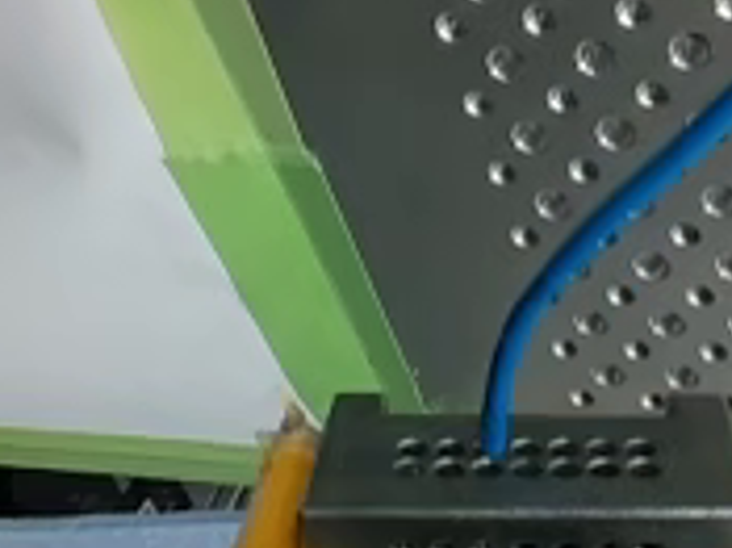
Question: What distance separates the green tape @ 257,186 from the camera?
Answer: 13.0in

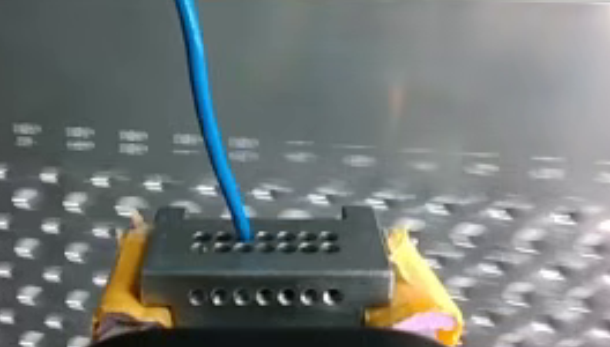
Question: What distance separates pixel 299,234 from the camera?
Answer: 4.7in

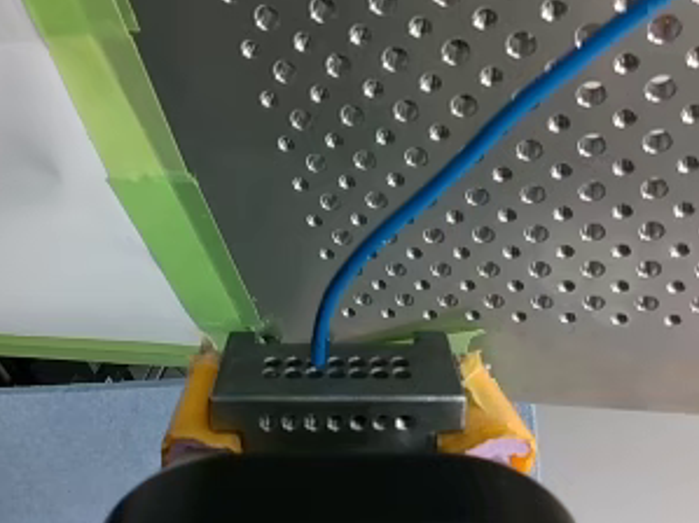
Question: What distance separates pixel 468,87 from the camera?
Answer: 9.5in

